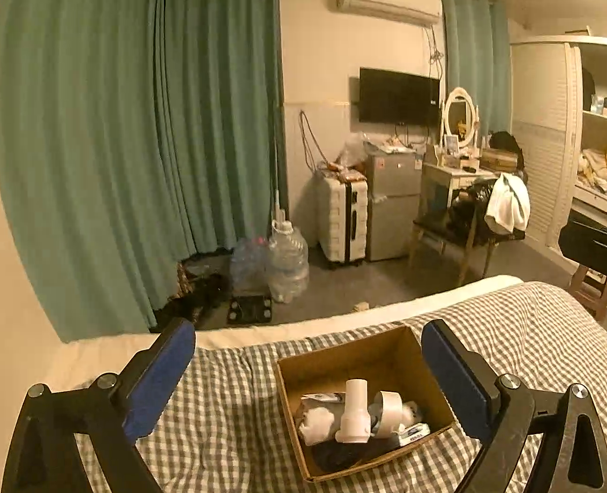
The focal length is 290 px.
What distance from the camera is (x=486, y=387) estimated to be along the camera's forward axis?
6.3cm

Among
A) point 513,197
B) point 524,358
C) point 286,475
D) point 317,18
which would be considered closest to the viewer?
point 286,475

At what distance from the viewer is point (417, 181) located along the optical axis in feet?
5.97

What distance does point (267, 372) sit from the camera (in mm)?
480

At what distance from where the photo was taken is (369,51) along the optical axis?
165.4cm

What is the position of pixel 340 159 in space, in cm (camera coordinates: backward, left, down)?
(-201.3, -27.0, -63.4)

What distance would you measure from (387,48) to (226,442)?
2.25 metres

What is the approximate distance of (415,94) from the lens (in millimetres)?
1776

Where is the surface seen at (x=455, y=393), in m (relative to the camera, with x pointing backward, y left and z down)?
(-0.077, -0.050, 0.050)

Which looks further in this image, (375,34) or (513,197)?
(375,34)

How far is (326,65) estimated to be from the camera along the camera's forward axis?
1708mm

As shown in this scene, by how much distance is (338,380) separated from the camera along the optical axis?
1.405 ft

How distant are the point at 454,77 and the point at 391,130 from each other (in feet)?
2.27

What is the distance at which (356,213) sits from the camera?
70.16 inches

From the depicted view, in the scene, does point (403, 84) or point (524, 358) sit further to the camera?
point (403, 84)

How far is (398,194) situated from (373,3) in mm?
1410

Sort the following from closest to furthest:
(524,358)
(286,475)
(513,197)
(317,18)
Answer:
(286,475), (524,358), (513,197), (317,18)

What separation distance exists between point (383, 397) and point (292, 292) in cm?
131.5

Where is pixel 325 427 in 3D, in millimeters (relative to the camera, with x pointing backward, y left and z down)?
(-329, -28, 243)

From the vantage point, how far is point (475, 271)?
1.74 m

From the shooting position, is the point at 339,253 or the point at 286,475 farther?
the point at 339,253

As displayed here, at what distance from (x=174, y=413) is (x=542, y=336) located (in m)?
0.72

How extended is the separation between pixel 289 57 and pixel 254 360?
1901 mm
